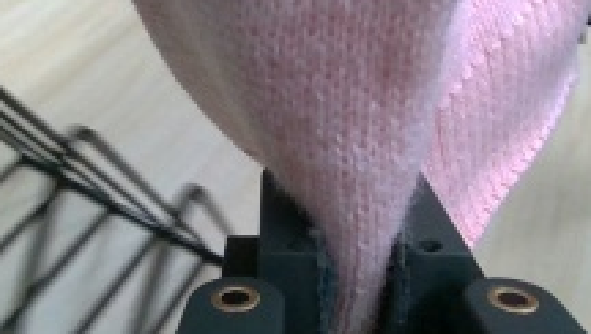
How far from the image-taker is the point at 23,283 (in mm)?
297

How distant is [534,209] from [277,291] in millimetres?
366

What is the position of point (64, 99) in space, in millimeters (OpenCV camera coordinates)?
(-152, -44, 386)

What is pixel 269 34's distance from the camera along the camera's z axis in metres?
0.07

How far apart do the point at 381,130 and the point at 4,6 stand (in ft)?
1.45

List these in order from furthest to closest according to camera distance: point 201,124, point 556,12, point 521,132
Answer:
point 201,124 → point 521,132 → point 556,12

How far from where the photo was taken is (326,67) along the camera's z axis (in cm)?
7.3

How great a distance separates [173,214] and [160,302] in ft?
0.18

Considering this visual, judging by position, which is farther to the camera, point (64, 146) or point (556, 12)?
point (64, 146)

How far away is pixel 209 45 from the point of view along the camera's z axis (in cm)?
7.8

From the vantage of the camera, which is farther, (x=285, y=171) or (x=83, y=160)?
(x=83, y=160)

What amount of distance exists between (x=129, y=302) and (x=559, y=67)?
241 millimetres

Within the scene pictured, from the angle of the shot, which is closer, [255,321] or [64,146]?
[255,321]

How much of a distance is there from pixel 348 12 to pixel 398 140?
1.8 cm

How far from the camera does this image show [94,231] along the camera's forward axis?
32.5cm

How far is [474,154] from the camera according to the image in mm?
136

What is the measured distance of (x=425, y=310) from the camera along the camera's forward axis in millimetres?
81

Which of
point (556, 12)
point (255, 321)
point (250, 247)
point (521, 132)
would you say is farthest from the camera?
point (521, 132)

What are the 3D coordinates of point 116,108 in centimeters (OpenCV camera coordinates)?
(-11.8, -3.9, 38.9)

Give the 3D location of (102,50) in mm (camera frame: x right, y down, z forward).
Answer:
(-139, -84, 425)

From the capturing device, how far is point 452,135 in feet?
0.41

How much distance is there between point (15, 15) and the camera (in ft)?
1.42
